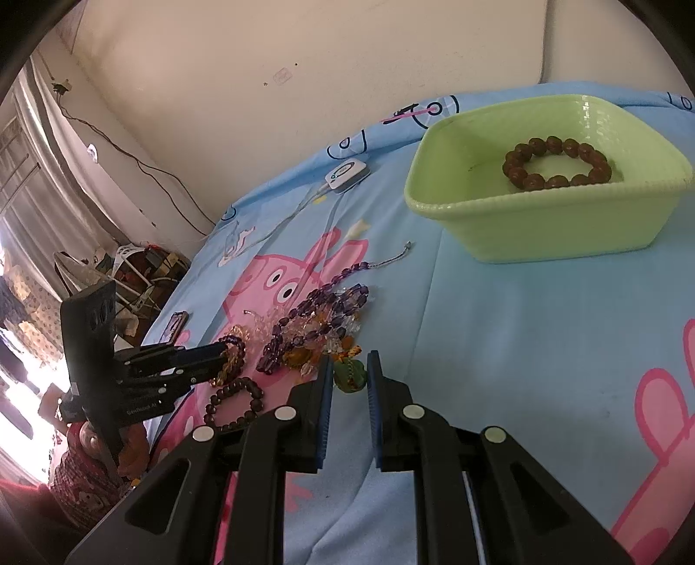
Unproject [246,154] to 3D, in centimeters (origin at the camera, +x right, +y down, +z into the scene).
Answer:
(-22.9, -31.9, 50.6)

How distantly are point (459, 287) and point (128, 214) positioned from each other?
3.240ft

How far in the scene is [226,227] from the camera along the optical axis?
0.643 meters

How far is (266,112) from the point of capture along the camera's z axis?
40.4 centimetres

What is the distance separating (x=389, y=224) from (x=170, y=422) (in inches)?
12.29

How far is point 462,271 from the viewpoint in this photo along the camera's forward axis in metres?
0.148

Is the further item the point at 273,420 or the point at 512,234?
the point at 512,234

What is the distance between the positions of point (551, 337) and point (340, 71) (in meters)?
0.434

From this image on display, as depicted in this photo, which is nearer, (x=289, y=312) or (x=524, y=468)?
(x=524, y=468)

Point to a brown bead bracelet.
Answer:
(557, 162)

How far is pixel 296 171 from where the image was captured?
470 millimetres

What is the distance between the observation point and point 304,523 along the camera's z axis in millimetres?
97

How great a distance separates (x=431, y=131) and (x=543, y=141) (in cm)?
10.2

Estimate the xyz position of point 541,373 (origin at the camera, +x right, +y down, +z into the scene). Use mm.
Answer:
(80, 32, 88)

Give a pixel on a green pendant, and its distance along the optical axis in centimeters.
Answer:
(347,377), 11.6 centimeters

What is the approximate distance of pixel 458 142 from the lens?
0.199m

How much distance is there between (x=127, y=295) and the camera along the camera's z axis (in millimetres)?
663

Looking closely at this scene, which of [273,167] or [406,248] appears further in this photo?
[273,167]

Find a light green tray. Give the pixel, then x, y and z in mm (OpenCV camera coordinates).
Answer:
[542, 212], at (81, -36, 87)

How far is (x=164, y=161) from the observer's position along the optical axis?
0.595 meters
